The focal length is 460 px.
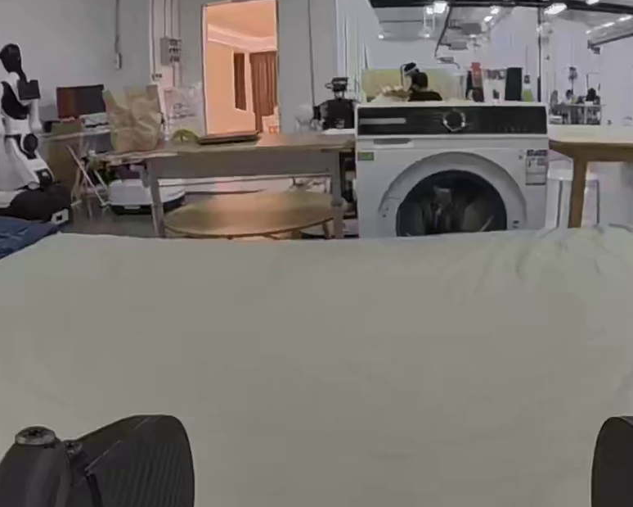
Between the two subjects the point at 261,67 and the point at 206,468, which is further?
the point at 261,67

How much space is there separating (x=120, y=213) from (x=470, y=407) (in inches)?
162.78

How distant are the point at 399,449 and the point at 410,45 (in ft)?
26.34

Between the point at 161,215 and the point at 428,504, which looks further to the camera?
the point at 161,215

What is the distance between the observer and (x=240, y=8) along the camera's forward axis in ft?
19.86

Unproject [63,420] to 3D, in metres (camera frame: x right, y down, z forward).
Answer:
(-0.261, 0.172, 0.419)

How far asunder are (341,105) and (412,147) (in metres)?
1.51

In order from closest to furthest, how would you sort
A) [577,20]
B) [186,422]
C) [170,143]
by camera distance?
[186,422], [170,143], [577,20]

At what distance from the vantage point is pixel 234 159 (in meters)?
1.55

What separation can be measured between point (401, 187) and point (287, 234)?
1.545 feet

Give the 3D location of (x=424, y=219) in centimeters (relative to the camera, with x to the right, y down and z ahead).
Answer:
(33.3, -10.2, 140.3)

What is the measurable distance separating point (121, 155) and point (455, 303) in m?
1.36

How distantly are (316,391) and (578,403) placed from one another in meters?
0.26

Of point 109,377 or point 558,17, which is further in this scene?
point 558,17

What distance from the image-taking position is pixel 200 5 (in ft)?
19.43

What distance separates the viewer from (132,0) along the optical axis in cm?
540.7

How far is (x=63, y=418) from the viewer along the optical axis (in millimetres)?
421

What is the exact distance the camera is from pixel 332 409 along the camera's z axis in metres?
0.43

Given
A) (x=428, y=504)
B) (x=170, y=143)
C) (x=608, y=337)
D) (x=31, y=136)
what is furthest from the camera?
(x=31, y=136)

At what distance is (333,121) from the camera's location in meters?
2.71

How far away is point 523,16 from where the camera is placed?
652.7 centimetres

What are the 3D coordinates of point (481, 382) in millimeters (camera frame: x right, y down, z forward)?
(164, 134, 445)

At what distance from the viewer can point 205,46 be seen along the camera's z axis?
6149 millimetres
